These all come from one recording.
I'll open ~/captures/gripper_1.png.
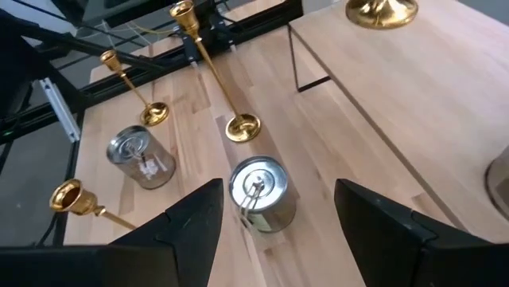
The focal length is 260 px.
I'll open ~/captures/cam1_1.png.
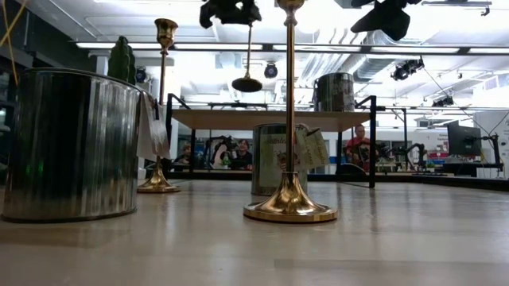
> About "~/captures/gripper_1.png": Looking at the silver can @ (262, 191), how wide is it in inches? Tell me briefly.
Somewhere near 2.7 inches.
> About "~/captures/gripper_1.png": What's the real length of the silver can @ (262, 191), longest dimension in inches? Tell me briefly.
4.4 inches end to end.
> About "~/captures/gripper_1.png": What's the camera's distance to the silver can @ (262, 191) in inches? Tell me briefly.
Estimated at 12.3 inches.
